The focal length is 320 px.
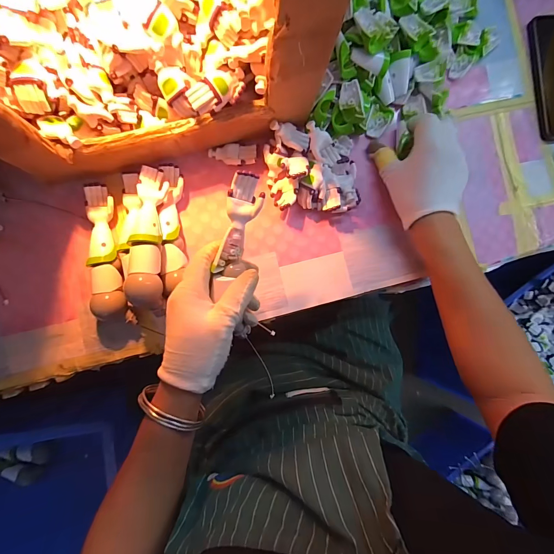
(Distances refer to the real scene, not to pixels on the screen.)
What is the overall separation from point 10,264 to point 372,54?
0.46 meters

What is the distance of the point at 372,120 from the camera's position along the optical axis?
392mm

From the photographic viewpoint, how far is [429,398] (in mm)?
1152

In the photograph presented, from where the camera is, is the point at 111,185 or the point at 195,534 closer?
the point at 195,534

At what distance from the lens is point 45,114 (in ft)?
0.95

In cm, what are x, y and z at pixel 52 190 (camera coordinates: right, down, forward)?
(-25.9, -10.0, 36.5)

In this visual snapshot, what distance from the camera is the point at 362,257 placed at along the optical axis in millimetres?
399

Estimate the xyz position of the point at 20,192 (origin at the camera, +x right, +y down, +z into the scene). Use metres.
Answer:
(-0.290, -0.095, 0.356)

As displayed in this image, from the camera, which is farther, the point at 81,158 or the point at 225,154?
the point at 225,154

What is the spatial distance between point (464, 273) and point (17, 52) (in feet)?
1.56

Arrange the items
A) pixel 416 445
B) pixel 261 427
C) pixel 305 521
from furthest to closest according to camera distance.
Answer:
pixel 416 445 > pixel 261 427 > pixel 305 521

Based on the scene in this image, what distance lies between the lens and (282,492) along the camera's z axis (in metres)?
0.26

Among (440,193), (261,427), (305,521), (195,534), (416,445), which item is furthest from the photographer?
(416,445)

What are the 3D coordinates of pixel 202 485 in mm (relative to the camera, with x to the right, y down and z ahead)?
(-77, 215, 326)

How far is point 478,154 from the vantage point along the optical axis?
0.41 metres

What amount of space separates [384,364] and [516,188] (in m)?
0.30

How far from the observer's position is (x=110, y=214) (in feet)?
1.17

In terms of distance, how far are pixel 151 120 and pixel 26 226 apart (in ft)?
0.62

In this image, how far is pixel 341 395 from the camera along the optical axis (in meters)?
0.42

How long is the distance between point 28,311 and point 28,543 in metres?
0.66

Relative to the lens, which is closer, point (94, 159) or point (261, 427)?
point (94, 159)

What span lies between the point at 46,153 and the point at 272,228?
0.23 meters

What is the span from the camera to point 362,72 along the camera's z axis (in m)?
0.36
